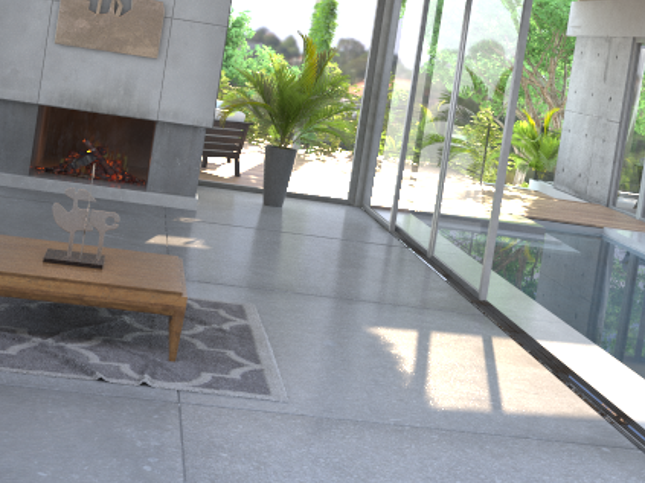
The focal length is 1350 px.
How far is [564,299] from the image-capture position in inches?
429

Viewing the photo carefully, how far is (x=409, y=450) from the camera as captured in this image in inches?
230

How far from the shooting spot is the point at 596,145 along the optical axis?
20.0 m

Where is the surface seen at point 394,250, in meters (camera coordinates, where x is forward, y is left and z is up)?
(11.80, -0.62, -0.08)

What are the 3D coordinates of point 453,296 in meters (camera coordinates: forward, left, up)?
(9.88, -0.96, -0.40)

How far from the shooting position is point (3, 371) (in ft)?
20.2

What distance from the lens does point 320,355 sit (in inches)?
290

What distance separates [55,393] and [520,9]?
16.8 feet

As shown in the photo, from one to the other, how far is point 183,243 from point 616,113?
10407mm

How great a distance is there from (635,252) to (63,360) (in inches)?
383

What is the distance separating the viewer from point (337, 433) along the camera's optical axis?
5931mm

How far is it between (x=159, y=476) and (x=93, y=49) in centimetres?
771

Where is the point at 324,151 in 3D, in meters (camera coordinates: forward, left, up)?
(13.36, -0.02, 0.89)

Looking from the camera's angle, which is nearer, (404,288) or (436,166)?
(404,288)

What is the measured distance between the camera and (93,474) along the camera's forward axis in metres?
4.98

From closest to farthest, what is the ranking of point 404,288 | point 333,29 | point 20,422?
point 20,422
point 404,288
point 333,29

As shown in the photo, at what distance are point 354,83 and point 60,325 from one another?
315 inches

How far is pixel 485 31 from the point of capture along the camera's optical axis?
1064 cm

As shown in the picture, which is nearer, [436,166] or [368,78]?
[436,166]

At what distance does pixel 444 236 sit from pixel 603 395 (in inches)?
156

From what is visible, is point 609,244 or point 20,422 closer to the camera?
point 20,422

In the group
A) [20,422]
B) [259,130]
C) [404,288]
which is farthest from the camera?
[259,130]

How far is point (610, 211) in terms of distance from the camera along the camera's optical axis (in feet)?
61.3
